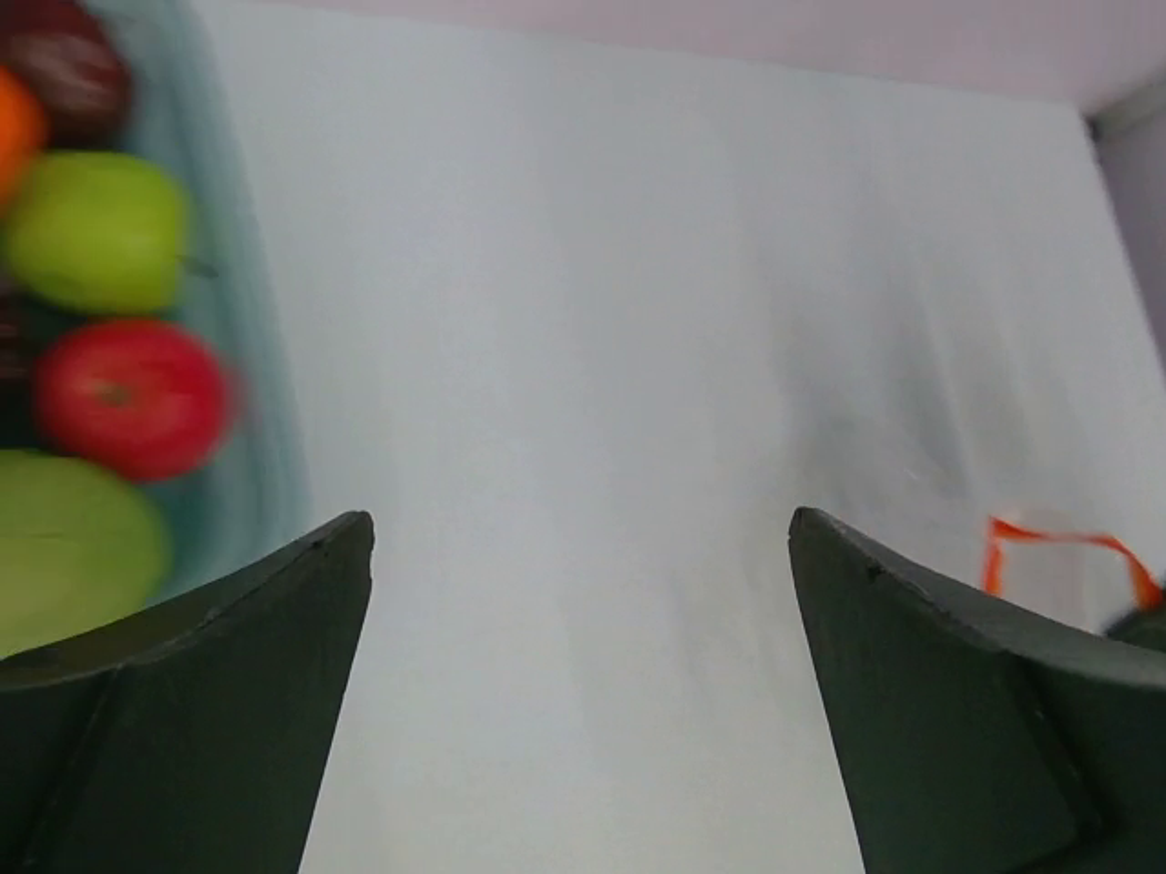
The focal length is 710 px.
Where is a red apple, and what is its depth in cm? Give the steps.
Pixel: (132, 396)
Edge pixels: (132, 321), (132, 479)
Size in the image = 479 - 321 = 158 px
True size: about 6.9 cm
Depth = focal length * true size / size in the image = 710 * 6.9 / 158 = 31.0 cm
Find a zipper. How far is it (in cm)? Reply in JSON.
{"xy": [995, 558], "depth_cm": 57.8}
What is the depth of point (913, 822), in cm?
9.3
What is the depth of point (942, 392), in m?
0.59
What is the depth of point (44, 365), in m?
0.30
